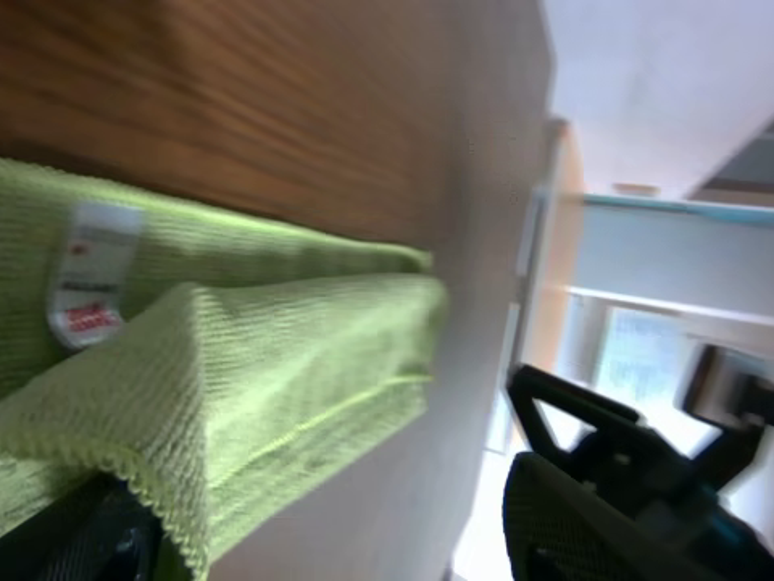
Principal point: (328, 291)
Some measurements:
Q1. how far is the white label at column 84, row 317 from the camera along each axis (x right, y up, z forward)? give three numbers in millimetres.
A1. -63, -6, 135

